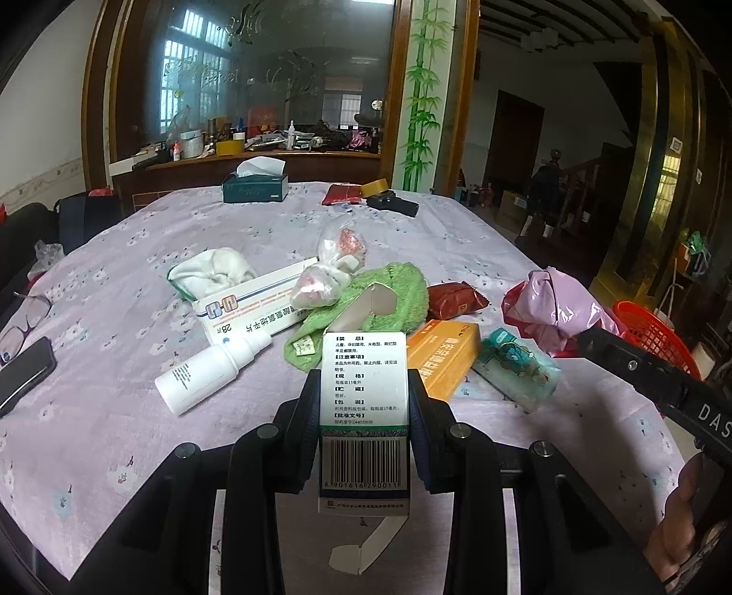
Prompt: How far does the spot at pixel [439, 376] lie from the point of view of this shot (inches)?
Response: 6.9

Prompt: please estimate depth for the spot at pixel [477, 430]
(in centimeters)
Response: 7.5

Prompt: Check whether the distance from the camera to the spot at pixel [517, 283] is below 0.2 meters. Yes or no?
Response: No

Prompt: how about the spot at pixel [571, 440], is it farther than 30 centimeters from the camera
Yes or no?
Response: No

